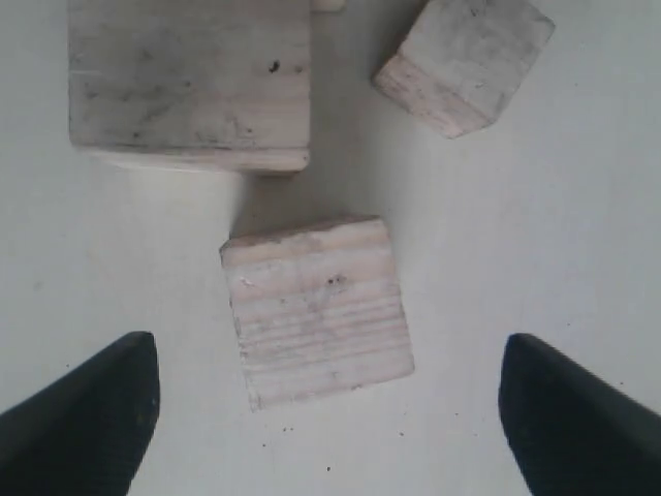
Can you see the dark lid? nope
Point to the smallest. (464, 57)
